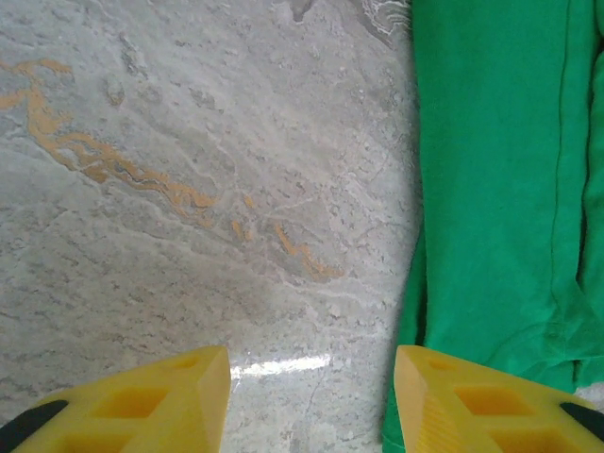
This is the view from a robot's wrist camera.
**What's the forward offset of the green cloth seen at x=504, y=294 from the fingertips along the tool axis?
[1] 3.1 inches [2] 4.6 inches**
1

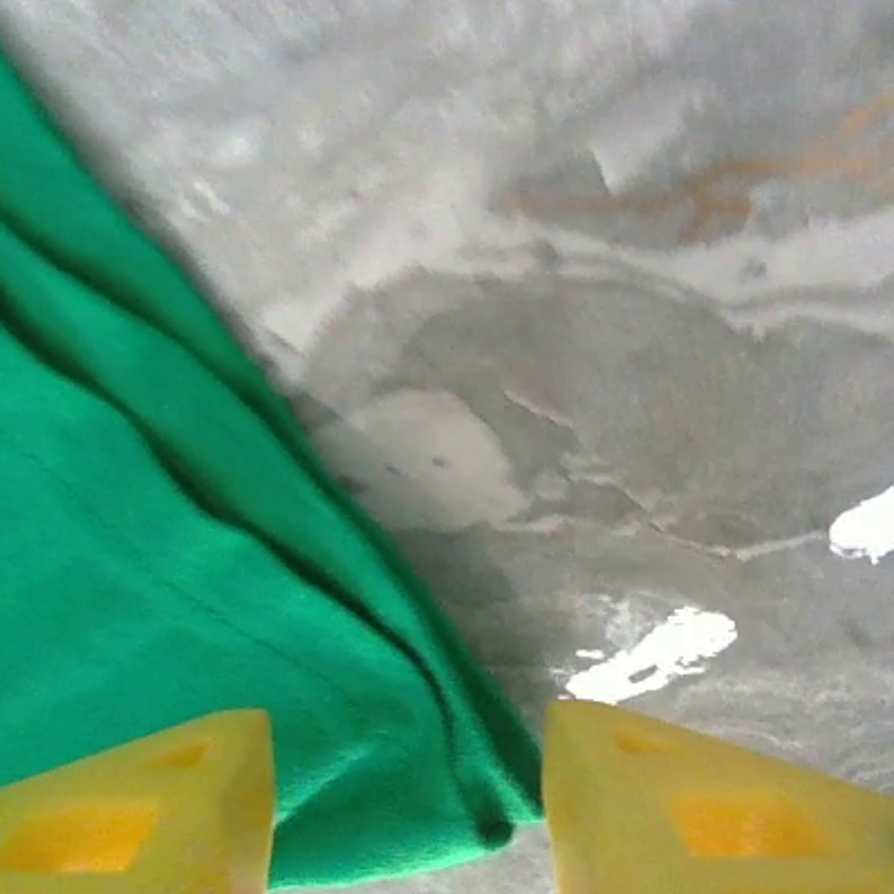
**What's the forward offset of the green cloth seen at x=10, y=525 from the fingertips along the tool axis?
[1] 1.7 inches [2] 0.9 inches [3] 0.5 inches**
1

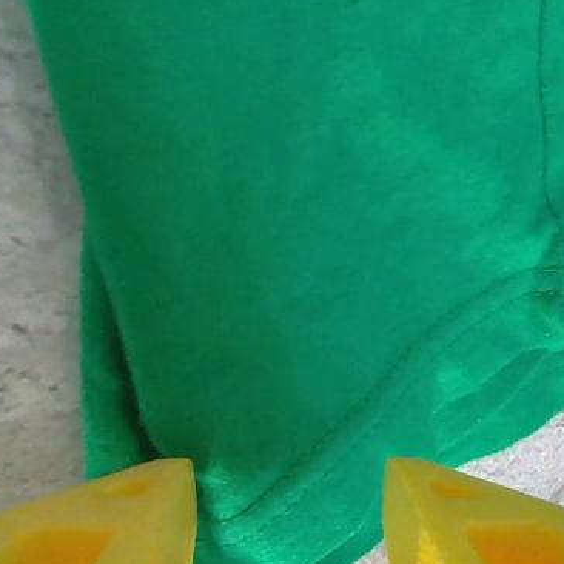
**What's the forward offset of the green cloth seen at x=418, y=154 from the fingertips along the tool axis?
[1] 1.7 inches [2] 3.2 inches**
1

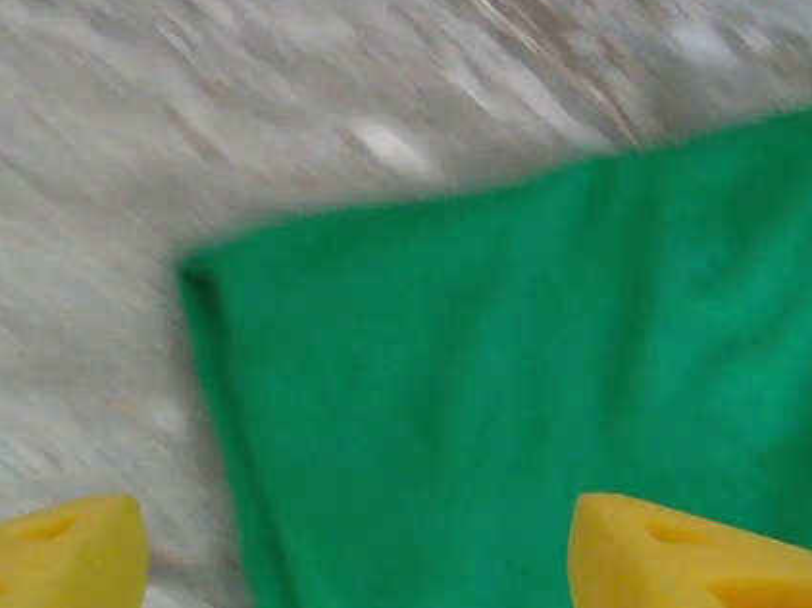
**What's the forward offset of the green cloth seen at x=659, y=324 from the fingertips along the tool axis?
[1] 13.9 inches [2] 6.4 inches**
2

